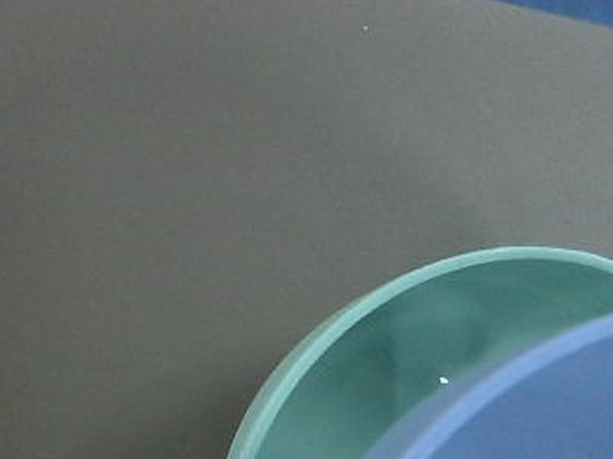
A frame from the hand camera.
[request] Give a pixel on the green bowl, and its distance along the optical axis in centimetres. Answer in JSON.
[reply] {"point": [361, 385], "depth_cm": 25}
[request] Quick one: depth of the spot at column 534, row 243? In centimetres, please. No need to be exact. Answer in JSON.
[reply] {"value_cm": 29}
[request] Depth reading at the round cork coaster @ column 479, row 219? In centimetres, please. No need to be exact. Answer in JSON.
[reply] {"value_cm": null}
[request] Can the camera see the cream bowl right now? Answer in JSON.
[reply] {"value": false}
